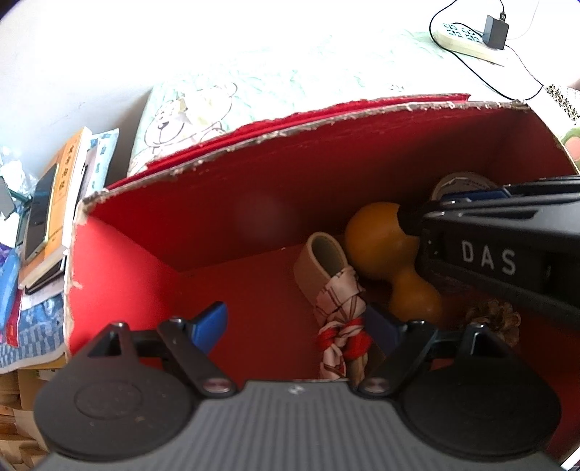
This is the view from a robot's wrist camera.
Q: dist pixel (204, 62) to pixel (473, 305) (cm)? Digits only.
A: 54.9
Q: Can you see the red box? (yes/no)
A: Yes
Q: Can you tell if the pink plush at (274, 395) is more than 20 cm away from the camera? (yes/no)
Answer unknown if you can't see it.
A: unknown
